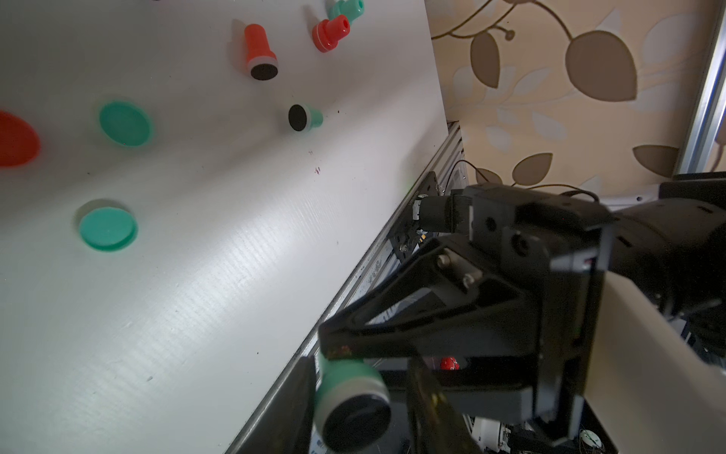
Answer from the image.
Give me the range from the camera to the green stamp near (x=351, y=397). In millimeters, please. About 86 mm.
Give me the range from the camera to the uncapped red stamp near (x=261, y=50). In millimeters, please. About 213 mm.
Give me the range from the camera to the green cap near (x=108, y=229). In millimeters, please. About 160 mm.
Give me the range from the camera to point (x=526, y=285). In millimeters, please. About 105 mm.
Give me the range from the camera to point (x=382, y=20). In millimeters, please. About 375 mm.
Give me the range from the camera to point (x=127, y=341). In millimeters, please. About 170 mm.
